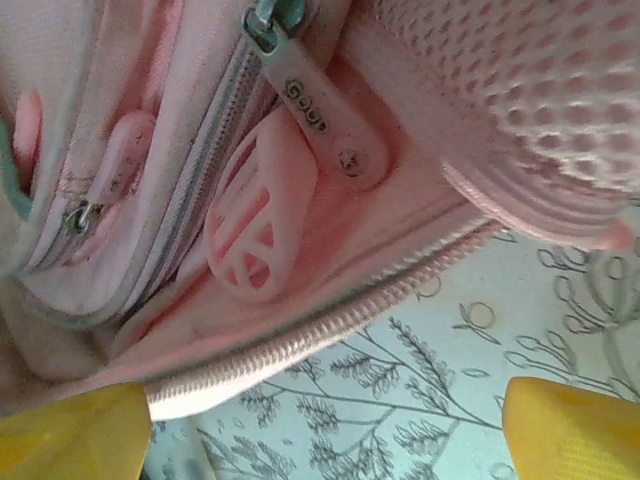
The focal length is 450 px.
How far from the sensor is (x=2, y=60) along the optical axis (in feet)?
0.495

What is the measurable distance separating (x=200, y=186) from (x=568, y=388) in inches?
3.65

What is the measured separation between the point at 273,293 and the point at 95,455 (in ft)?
0.139

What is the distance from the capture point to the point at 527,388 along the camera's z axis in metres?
0.085

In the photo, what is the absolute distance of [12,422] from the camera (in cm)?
7.4

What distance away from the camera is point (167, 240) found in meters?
0.125

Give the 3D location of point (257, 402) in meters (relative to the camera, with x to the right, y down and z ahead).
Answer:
(-0.025, 0.065, 0.180)

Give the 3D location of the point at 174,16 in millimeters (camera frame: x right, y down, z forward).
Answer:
(-36, -54, 107)

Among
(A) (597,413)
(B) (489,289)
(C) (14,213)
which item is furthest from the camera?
(C) (14,213)

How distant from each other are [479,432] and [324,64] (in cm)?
10.1

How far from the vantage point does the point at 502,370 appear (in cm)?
11.4

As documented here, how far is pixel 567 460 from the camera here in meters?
0.072

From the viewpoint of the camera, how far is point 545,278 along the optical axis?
0.342ft

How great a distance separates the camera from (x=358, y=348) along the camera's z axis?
5.66 inches

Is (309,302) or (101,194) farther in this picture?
(101,194)

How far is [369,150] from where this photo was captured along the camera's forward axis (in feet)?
0.282

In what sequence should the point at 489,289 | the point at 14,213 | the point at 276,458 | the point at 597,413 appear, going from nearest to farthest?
1. the point at 597,413
2. the point at 489,289
3. the point at 14,213
4. the point at 276,458

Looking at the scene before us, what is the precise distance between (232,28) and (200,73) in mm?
13

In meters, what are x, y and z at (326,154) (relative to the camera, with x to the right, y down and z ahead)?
(0.001, -0.017, 0.090)

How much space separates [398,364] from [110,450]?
8.2cm

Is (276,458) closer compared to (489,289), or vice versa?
(489,289)

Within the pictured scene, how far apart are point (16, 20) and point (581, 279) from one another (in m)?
0.178

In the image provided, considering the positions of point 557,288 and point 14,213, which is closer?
point 557,288
